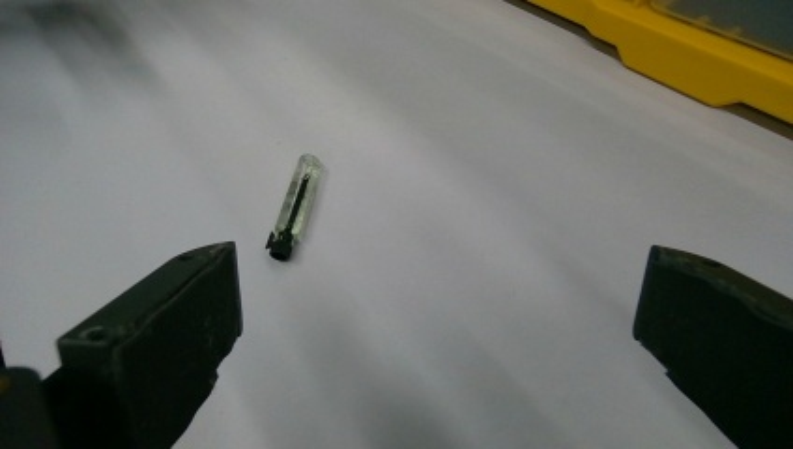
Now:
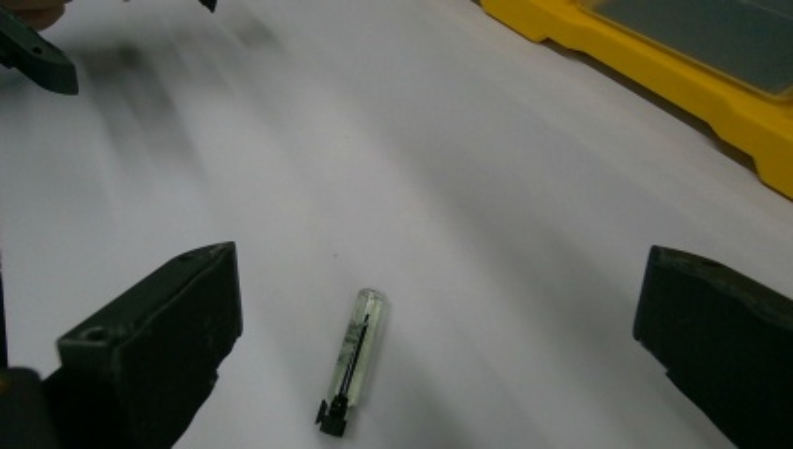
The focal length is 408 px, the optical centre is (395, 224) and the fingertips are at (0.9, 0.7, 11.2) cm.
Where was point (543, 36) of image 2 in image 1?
out of view
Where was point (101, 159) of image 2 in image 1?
[56, 85]
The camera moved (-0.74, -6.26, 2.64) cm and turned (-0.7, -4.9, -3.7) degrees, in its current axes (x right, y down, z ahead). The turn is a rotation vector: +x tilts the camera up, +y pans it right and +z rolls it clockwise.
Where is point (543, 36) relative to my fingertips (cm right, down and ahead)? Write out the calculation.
Match in image 1: out of view, so can't triangulate
Depth by eye ≈ 24.5 cm
Right of the camera = (x - centre x) · depth / focal length = (543 - 395) · 24.5 / 408 = 8.9 cm
Down from the camera = (y - centre y) · depth / focal length = (36 - 224) · 24.5 / 408 = -11.3 cm
Offset = (right, down, depth) - fingertips = (8.9, -11.3, 24.5) - (0.9, 0.7, 11.2) = (8.0, -12.0, 13.3) cm
Between the fingers? no
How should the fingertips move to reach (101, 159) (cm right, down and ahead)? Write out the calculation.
Match in image 1: (56, 85)
Lens distortion: small
Without the rotation = (56, 85) rotated by (0.7, 4.9, 3.7) degrees = (119, 69)
Parallax in y = 69 - 159 = -90 px
Pixels from centre = 69 - 224 = -155 px
Depth = (focal length · move down - pixels from centre · move ahead) / parallax = (408 · (-6.26) - (-155) · 2.64) / (-90) = (-2554.08 - (-409.2)) / (-90) = -2144.88 / (-90) = 23.8 cm
Right of the camera ≈ -17.3 cm
Down from the camera ≈ -3.8 cm
Offset = (right, down, depth) - fingertips = (-17.3, -3.8, 23.8) - (0.9, 0.7, 11.2) = (-18.2, -4.5, 12.6) cm
Between the fingers? no
